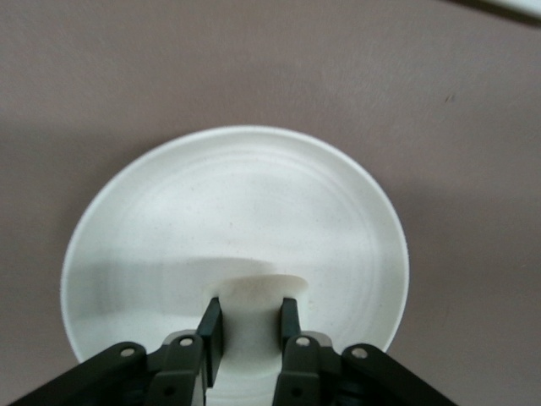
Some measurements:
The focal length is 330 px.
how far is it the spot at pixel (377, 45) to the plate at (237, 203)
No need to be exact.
12 centimeters.
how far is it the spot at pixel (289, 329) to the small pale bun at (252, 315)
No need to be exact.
3 centimeters.
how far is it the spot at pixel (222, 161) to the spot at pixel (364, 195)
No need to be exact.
8 centimeters.
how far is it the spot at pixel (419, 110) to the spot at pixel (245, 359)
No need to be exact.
17 centimeters.
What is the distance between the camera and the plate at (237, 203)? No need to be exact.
19 centimeters.
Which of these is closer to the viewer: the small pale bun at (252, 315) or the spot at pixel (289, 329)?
The spot at pixel (289, 329).
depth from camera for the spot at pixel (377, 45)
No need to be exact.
18 centimeters.
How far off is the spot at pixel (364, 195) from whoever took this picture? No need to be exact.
18 centimeters.
